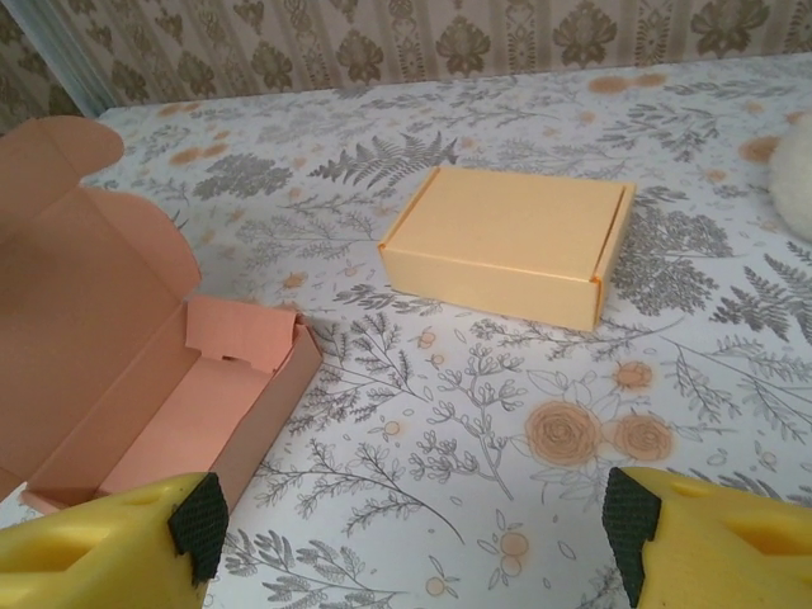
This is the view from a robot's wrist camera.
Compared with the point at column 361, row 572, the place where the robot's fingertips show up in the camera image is higher.
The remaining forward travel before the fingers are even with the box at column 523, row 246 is 9.1 in.
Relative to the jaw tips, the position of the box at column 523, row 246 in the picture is higher.
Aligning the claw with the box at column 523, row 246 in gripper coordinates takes 2.9 in to the right and 1.1 in down.
